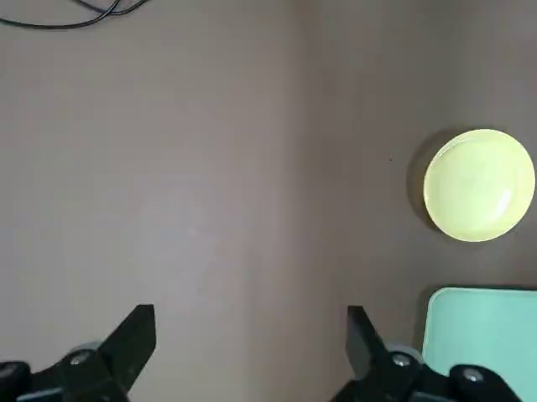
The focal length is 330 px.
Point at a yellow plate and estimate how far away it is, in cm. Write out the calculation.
Pixel: (480, 177)
Opposite edges: (438, 226), (521, 144)
Size in pixels = √((521 - 438)² + (226 - 144)²) = 117 px
True size ≈ 18.8 cm
Depth = focal length · true size / size in pixels = 330 · 18.8 / 117 = 53.0 cm
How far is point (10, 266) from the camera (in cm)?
54.4
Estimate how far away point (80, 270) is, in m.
0.548
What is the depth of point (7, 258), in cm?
54.2
